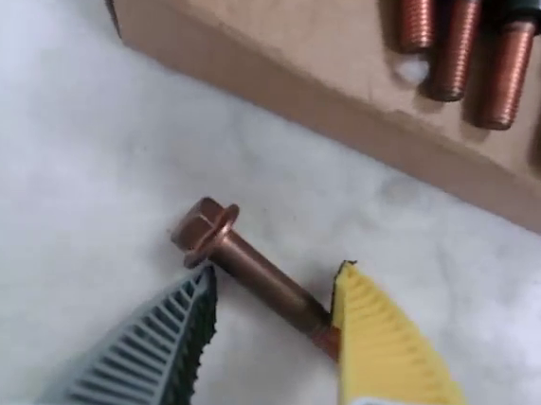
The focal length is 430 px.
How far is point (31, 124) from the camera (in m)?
0.121
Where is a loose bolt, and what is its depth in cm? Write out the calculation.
Position in the image: (252, 266)
Endpoints: (182, 217), (323, 306)
Size in the image = √((323 - 182)² + (306 - 217)²) = 167 px
Real size ≈ 5.1 cm
Distance = focal length · real size / size in the image = 430 · 5.1 / 167 = 13.1 cm
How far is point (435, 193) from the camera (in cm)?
15.9
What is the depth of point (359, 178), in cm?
15.2
